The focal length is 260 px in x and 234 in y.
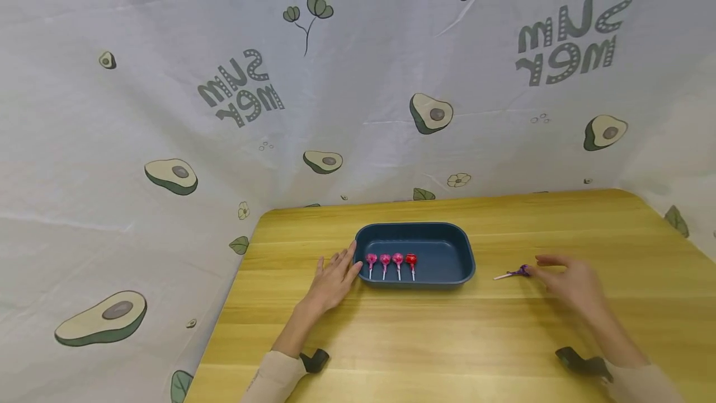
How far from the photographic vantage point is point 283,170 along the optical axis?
68.9 cm

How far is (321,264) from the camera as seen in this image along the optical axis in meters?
0.595

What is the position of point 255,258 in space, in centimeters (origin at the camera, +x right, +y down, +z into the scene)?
(-24.3, 16.7, 68.8)

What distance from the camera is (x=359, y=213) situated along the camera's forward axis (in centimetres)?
74.5

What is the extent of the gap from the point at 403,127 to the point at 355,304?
432 millimetres

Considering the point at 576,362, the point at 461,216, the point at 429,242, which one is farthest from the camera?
the point at 461,216

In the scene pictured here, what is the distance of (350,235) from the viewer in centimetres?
69.1

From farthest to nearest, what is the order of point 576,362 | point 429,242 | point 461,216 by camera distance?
point 461,216
point 429,242
point 576,362

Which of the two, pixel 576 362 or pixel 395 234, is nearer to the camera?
pixel 576 362

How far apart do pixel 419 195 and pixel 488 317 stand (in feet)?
1.180

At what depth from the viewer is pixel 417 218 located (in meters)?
0.699

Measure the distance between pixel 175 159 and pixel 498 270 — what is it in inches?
27.05

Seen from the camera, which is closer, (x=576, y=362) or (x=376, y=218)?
(x=576, y=362)

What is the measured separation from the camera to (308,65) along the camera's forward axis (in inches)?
18.79

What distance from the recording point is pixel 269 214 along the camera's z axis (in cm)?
78.9

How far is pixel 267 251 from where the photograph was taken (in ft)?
2.287

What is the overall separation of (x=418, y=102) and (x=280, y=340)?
1.803 ft

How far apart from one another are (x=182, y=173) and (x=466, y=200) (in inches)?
26.81

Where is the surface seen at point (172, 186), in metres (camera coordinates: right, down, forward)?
(-0.324, -0.030, 0.484)

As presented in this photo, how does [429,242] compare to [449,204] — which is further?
[449,204]

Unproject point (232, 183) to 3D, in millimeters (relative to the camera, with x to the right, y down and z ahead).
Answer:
(-286, -48, 649)

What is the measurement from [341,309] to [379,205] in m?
0.333

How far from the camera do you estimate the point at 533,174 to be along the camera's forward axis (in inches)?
25.30
